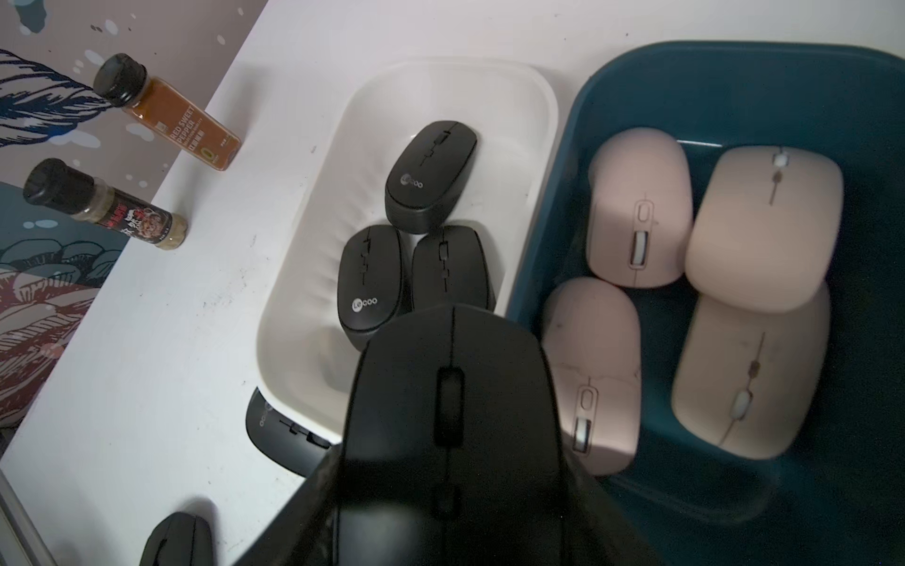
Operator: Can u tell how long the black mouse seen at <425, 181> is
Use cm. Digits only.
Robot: 9.5
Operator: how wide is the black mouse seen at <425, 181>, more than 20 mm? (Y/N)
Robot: Y
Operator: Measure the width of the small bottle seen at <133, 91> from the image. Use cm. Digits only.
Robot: 4.0
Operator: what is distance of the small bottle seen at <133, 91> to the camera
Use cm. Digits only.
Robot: 27.8
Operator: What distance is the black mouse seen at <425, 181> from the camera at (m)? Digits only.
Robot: 0.243
